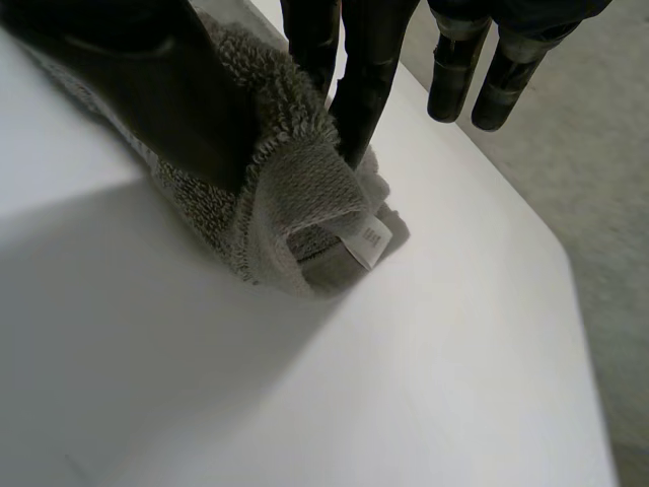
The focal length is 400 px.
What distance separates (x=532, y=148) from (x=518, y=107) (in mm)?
66

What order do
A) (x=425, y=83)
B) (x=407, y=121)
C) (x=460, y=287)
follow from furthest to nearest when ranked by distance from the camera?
(x=425, y=83), (x=407, y=121), (x=460, y=287)

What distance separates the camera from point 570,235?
2.036 ft

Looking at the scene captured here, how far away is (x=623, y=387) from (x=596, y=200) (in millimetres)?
334

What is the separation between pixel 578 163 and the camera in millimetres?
581

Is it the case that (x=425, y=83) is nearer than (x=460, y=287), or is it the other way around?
(x=460, y=287)

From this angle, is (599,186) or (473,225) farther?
(599,186)

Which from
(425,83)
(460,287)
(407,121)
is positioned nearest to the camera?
(460,287)

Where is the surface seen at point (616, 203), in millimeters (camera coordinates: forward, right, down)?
(578, 431, -54)

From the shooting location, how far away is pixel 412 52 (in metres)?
0.62

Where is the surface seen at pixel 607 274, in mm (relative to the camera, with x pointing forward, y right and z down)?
(616, 447, 53)

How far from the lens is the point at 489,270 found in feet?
1.25

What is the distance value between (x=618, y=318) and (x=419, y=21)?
0.56 m

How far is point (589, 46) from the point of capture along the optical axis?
0.53m

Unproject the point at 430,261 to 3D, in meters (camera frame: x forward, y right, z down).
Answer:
(0.318, 0.087, 0.017)

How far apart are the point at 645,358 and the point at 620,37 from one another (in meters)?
0.49

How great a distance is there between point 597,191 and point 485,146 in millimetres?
173

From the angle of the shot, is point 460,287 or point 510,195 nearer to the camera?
point 460,287

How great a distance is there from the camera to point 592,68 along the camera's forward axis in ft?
1.75

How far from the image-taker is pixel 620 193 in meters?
0.57

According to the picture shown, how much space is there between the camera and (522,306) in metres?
0.39

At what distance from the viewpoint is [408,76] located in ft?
1.94

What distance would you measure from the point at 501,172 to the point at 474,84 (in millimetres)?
142
